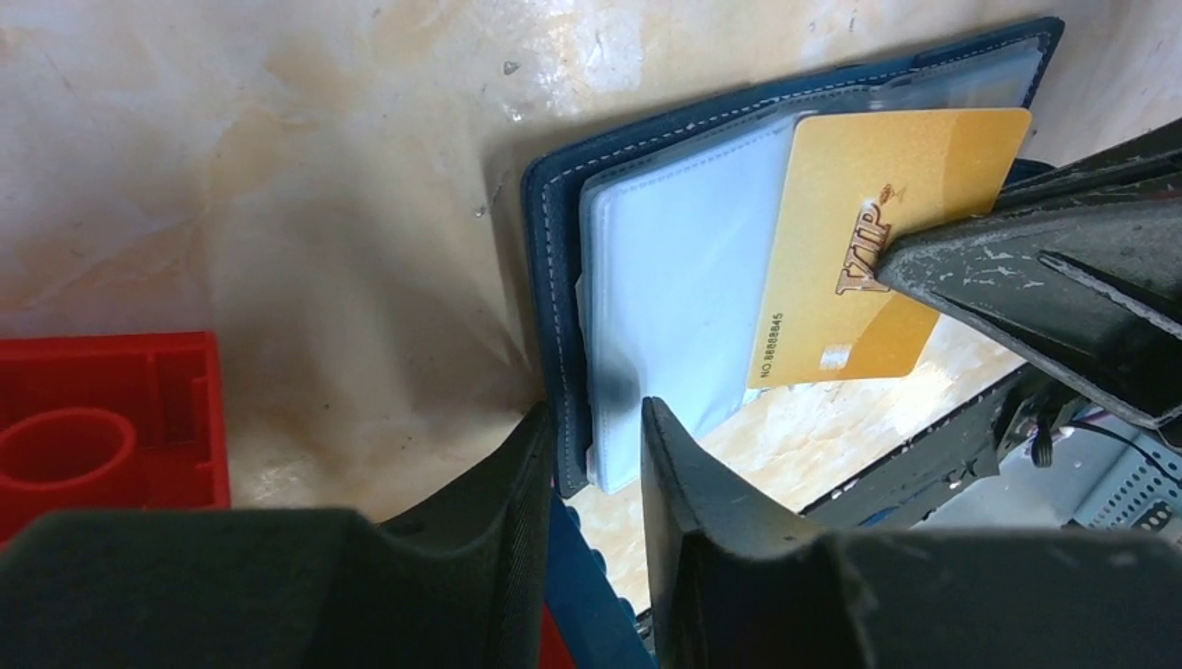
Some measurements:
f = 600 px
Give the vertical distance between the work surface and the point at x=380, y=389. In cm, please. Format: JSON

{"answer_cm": 0.0}

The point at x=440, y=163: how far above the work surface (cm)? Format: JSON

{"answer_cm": 0.0}

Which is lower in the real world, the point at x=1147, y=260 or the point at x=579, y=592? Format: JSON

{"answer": "point at x=579, y=592"}

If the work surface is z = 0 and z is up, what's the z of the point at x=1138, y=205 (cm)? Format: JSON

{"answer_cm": 5.1}

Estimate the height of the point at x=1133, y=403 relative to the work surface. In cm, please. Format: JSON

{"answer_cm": 7.3}

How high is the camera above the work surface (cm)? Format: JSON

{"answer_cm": 10.0}

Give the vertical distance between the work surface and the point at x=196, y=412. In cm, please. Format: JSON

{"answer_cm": 2.6}

